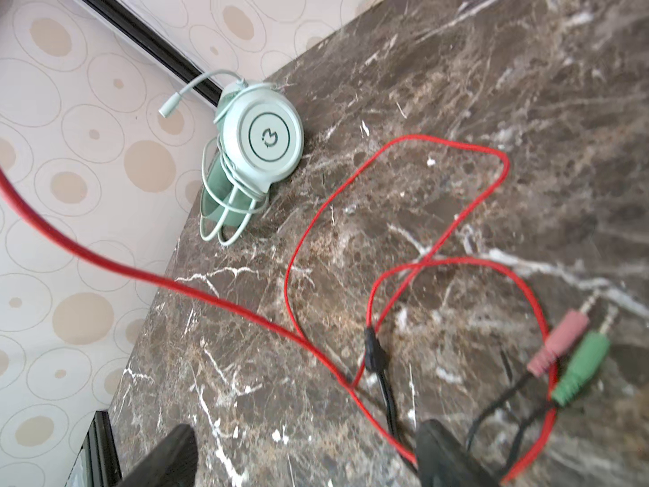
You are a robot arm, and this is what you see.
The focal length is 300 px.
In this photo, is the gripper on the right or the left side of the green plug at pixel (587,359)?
left
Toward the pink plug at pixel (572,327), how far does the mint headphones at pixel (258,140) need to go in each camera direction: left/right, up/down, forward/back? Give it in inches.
right by 7.2; down by 6.5; back by 8.4
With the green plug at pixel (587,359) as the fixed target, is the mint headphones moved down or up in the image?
down
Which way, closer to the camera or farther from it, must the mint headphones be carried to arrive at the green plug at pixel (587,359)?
closer
